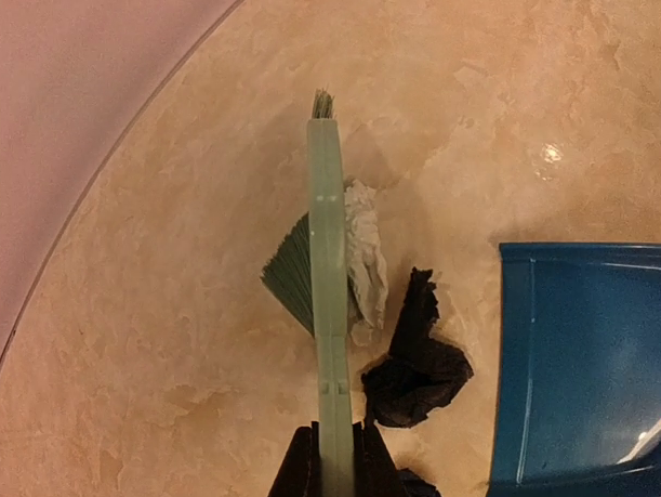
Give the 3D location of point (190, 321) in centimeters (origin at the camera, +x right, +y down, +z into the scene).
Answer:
(-8.8, 4.6, 22.7)

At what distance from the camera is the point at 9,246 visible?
0.284 metres

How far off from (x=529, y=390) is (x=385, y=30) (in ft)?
0.746

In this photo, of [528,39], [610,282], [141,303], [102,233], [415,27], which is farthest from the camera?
[102,233]

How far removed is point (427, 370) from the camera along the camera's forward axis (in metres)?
0.164

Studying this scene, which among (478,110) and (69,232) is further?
(69,232)

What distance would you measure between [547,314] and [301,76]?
0.669 feet

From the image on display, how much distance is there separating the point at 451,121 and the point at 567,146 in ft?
0.216

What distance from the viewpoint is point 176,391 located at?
0.222 metres

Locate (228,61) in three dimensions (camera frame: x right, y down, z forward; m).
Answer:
(-0.077, -0.143, 0.261)

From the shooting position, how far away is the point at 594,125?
168mm

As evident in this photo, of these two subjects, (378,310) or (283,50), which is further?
(283,50)

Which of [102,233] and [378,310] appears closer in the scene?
[378,310]

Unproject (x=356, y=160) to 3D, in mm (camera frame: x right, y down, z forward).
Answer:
(15, -49, 210)

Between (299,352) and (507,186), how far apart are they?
14.0 centimetres

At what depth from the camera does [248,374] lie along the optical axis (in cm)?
20.8

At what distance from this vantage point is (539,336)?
0.161 meters

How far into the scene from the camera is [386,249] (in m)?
0.195

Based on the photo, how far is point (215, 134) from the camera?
0.816 ft

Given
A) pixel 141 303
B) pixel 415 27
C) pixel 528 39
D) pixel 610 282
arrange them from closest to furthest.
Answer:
1. pixel 610 282
2. pixel 528 39
3. pixel 415 27
4. pixel 141 303

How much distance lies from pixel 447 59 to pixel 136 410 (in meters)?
0.311

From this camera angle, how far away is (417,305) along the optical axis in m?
0.172

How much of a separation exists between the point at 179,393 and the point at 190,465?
0.049 m
